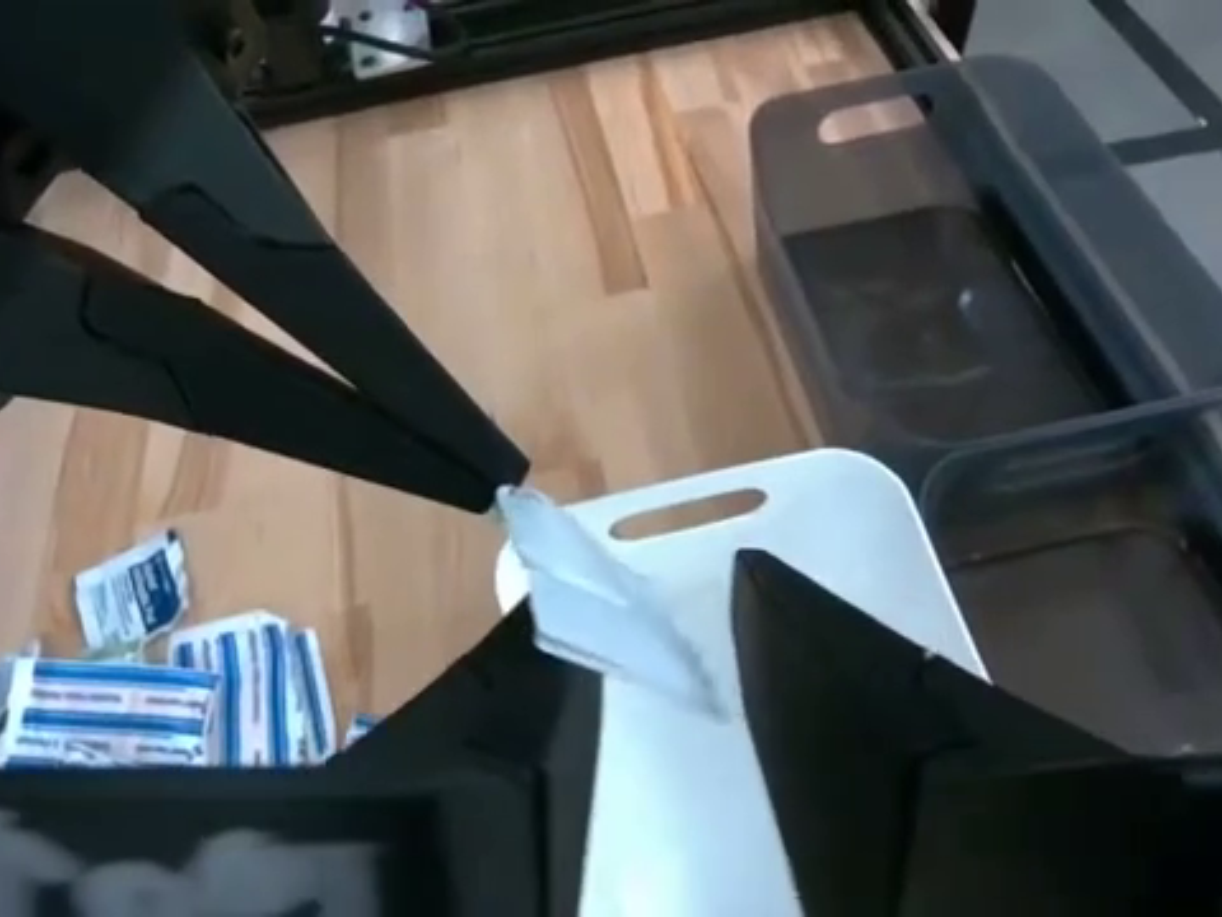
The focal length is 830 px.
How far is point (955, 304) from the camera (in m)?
0.413
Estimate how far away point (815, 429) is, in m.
0.385
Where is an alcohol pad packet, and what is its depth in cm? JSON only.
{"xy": [133, 587], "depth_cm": 37.2}
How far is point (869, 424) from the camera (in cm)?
33.3
